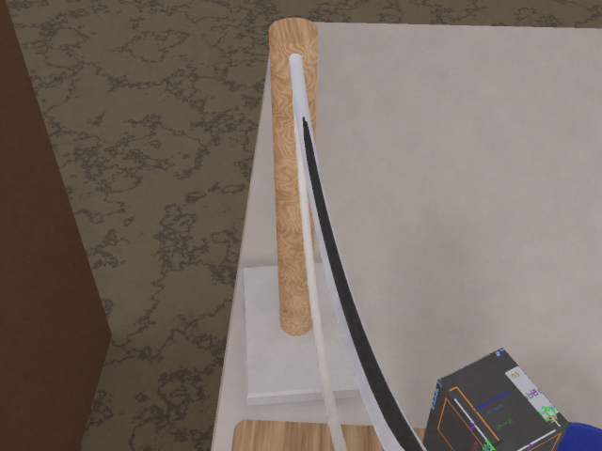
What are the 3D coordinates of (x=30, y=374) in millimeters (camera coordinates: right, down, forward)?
(-403, 222, 1068)

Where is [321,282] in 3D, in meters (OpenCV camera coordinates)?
(0.017, 0.048, 0.601)

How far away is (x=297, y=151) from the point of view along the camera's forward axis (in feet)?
1.295

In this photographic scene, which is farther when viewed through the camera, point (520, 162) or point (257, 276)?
point (520, 162)

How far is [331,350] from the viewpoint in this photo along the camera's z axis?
1.812ft

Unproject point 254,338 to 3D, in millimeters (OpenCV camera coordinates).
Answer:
(-36, 89, 561)

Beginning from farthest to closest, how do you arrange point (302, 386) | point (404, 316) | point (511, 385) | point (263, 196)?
point (263, 196) > point (404, 316) > point (302, 386) > point (511, 385)

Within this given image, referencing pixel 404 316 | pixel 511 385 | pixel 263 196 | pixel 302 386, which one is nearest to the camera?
pixel 511 385

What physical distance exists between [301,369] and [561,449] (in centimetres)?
18.9

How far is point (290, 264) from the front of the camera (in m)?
0.503

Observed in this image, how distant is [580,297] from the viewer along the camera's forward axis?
0.610 metres

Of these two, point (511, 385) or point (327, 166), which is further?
point (327, 166)

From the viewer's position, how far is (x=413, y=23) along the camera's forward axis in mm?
2354

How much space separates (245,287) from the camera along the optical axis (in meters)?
0.597

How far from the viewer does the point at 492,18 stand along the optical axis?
7.789 ft

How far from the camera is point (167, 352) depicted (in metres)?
1.443

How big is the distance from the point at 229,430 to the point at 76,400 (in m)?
0.842

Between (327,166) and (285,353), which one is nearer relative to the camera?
(285,353)

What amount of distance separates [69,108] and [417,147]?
1512 mm

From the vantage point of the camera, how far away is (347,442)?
0.515m

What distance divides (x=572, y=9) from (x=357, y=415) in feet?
7.370

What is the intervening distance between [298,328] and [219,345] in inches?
36.59

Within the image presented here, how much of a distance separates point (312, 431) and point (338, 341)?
7.3 centimetres
